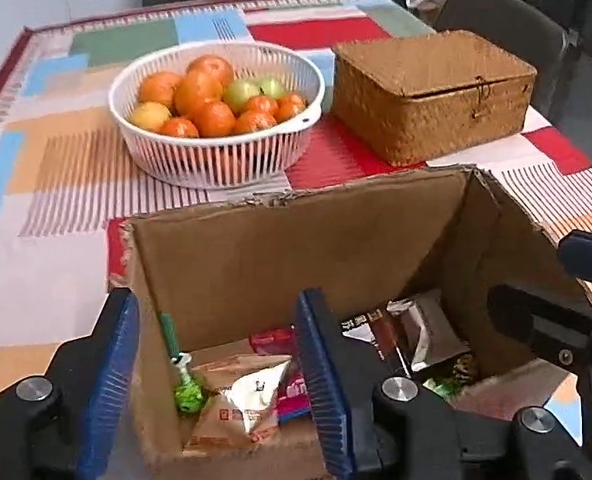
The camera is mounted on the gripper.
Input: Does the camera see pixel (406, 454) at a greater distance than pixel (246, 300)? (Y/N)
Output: N
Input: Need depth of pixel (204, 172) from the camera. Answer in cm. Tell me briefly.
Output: The camera is separated from pixel (204, 172) by 47.6 centimeters.
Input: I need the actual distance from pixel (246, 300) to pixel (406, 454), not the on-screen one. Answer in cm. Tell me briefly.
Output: In the real scene, pixel (246, 300) and pixel (406, 454) are separated by 25.5 centimeters, point to point.
